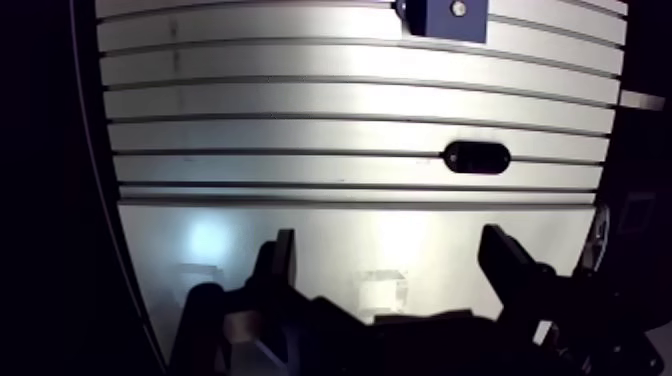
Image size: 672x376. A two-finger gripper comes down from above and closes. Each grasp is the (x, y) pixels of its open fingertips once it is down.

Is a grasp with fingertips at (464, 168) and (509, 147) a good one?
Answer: No

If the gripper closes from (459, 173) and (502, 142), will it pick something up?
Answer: No

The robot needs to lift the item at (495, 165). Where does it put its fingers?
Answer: [[475, 183], [486, 131]]

